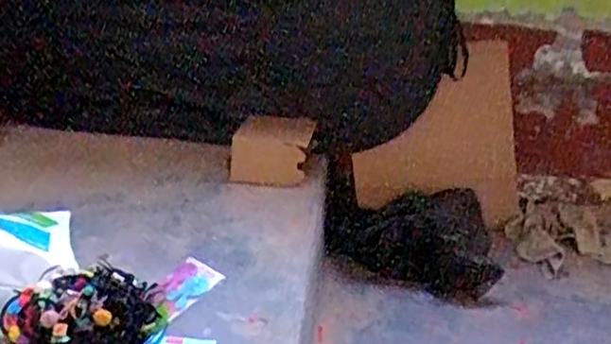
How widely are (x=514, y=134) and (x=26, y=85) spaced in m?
1.44

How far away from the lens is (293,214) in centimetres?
154.2

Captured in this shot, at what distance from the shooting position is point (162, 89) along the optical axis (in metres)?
1.78

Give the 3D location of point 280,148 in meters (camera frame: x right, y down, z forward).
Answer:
(-0.065, -0.060, 1.691)

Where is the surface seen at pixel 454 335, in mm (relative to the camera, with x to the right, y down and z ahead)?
(319, 351, 1397)

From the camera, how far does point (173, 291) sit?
989 millimetres

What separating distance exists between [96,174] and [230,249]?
2.943ft

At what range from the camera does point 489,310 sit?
1414 mm

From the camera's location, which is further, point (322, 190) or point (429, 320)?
point (322, 190)

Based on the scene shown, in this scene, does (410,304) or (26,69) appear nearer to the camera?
(410,304)

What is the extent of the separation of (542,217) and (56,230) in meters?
1.22

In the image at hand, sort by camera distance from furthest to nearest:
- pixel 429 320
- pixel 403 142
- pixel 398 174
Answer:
pixel 398 174 → pixel 403 142 → pixel 429 320

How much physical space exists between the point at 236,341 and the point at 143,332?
0.18 m

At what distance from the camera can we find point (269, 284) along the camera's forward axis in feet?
3.87

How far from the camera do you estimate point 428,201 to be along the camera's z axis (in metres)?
1.55

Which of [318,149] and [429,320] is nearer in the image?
[429,320]

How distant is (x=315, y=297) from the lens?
1352 mm

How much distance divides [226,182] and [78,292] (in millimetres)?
845

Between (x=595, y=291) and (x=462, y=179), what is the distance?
67.8 centimetres

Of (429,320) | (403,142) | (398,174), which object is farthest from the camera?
(398,174)

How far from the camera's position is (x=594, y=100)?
1.70 m

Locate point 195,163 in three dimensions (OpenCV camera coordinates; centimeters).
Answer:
(-30.9, -2.5, 183.1)

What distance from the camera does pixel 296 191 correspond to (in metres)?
1.67
